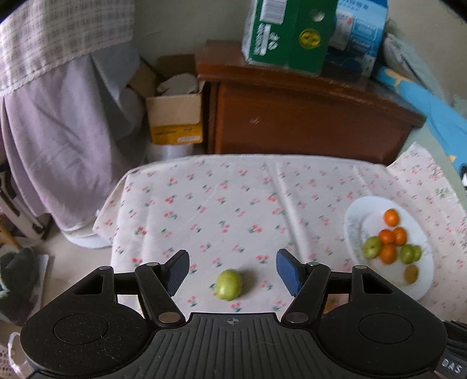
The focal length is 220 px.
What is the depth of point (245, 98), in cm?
31.2
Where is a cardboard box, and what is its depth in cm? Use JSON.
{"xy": [174, 116], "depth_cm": 44.7}
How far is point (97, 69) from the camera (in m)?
0.292
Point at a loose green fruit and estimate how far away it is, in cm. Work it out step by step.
Position in the image: (229, 284)
Edge pixels: (215, 281), (242, 288)
Span in pixels = sqrt((242 - 215)**2 + (288 - 281)**2) = 28 px
Physical span ~ 2.9 cm
Depth = focal length * physical span / span in pixels = 220 * 2.9 / 28 = 22.8 cm
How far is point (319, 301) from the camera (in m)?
0.068
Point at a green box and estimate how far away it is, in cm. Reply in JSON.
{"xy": [286, 31], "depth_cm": 22.7}
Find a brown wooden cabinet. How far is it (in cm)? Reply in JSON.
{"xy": [306, 122], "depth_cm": 35.2}
